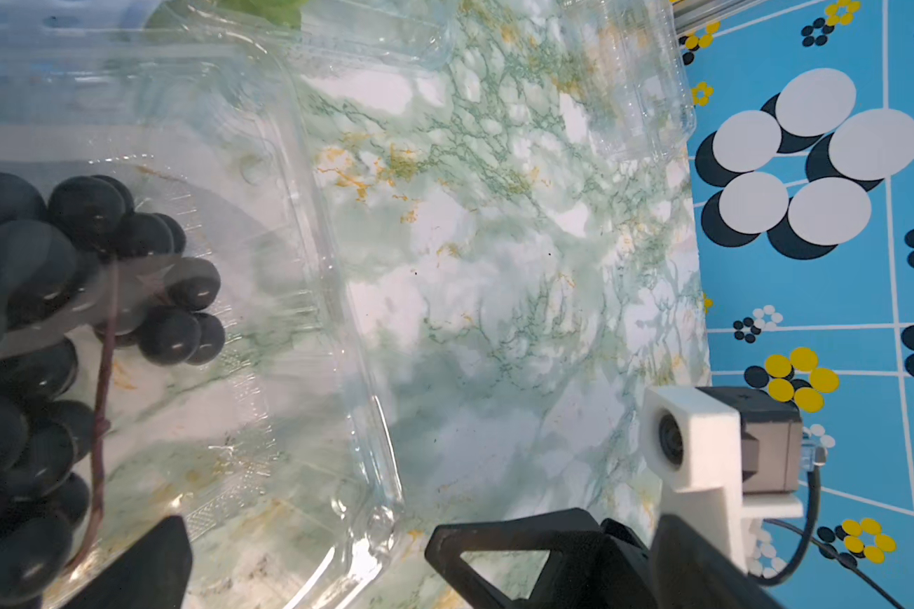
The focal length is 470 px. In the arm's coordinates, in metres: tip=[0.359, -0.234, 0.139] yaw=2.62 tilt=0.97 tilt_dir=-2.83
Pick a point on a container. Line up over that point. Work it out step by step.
Container: pixel (246, 443)
Where the gripper would land: (189, 458)
Offset right in the image ≈ 0.023 m
Offset up in the image ≈ 0.003 m
Image right, in the arm's axes = (cos(yaw), sin(yaw)) = (cos(2.62), sin(2.62)) = (-0.867, 0.498)
Image up, in the arm's axes = (-sin(yaw), cos(yaw)) = (-0.498, -0.867)
Move = offset right × image right + offset up × image up = 0.023 × (-0.867, 0.498) + 0.003 × (-0.498, -0.867) = (-0.021, 0.009) m
Target = tip + move = (0.359, -0.234) + (-0.021, 0.009) = (0.338, -0.225) m
Length of the move = √((-0.021)² + 0.009²) = 0.023 m
Lined up before the move (within 0.02 m)? 0.023 ≥ 0.02, so no
